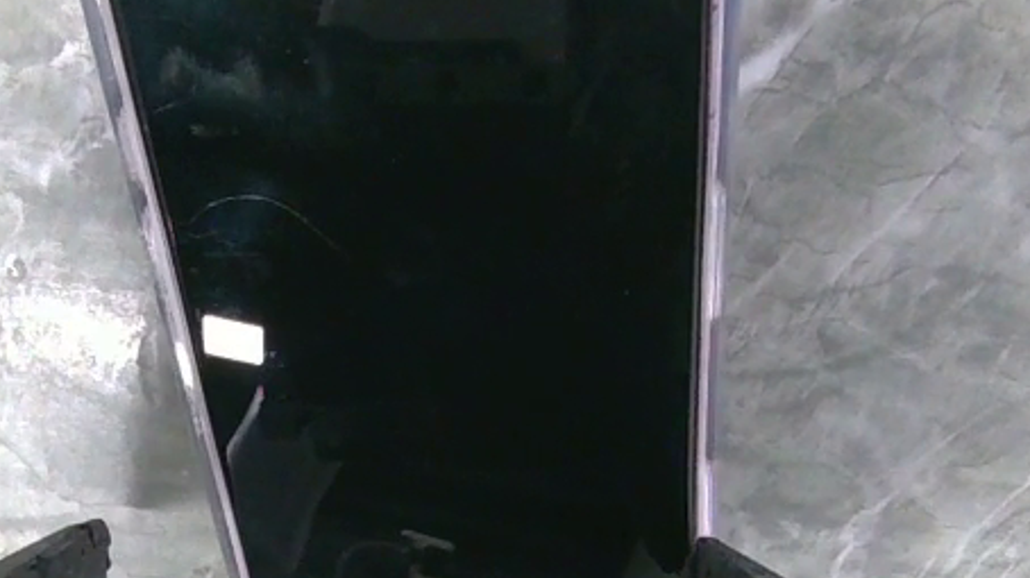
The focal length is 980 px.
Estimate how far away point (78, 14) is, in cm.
12.5
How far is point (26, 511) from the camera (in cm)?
16.2
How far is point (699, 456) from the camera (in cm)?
14.8
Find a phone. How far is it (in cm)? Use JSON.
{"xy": [411, 62], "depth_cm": 11.8}
